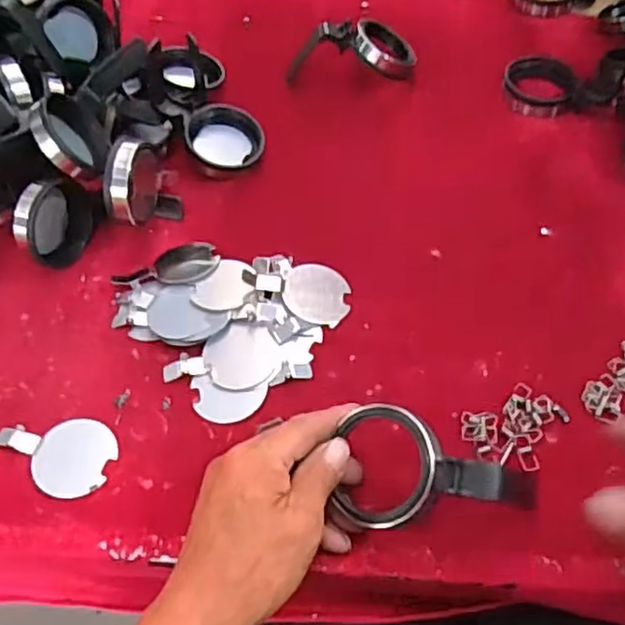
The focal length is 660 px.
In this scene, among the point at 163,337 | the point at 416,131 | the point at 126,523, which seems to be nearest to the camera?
the point at 126,523

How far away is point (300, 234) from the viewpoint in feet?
1.85

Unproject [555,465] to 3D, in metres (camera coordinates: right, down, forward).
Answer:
(0.157, 0.099, 0.428)

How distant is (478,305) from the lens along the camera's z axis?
0.51 metres

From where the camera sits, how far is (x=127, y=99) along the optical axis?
24.72 inches

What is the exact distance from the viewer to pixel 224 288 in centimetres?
50.3

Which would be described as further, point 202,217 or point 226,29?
point 226,29

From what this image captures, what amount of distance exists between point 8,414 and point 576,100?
1.809 feet

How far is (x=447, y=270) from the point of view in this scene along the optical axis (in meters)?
0.53

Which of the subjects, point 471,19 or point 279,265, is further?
point 471,19

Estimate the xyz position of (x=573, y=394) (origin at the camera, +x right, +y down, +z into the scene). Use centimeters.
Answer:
(18.0, 5.6, 45.6)

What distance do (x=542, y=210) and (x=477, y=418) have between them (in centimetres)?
21.5

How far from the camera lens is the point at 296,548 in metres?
0.34

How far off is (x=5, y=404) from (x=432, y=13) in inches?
23.21

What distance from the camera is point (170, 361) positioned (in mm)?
483

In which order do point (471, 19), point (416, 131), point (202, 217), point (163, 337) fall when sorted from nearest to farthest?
point (163, 337), point (202, 217), point (416, 131), point (471, 19)

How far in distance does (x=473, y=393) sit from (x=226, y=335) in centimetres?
18.1

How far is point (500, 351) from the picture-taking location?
481 millimetres

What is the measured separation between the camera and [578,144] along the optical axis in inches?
23.44

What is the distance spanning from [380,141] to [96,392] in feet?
1.13

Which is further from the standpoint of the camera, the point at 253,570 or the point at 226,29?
the point at 226,29

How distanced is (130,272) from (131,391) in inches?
4.26

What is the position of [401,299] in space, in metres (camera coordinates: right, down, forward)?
(0.069, -0.010, 0.514)
